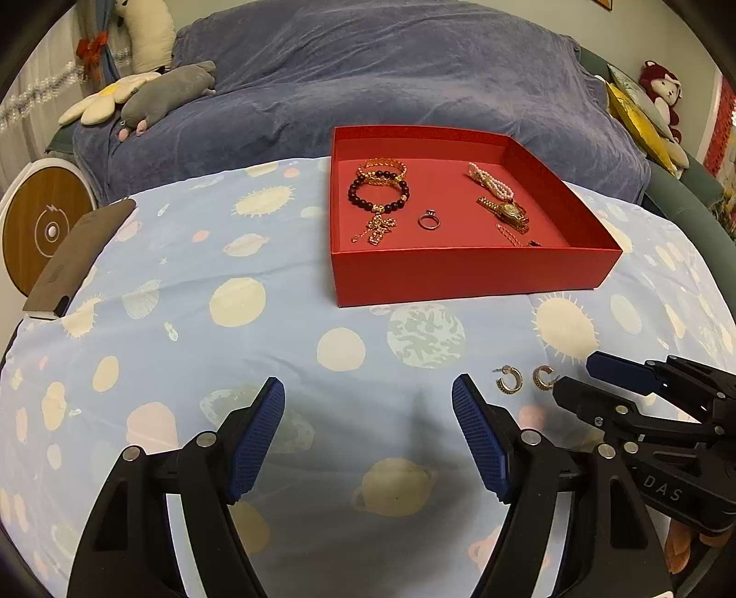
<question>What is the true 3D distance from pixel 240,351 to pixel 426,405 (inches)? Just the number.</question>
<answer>5</answer>
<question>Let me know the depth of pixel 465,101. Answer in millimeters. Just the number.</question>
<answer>620</answer>
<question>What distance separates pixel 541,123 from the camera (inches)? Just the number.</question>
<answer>24</answer>
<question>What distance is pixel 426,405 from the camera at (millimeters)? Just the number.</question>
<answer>153</answer>
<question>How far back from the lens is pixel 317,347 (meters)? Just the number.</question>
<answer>0.17</answer>
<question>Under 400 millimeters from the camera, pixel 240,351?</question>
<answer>yes</answer>
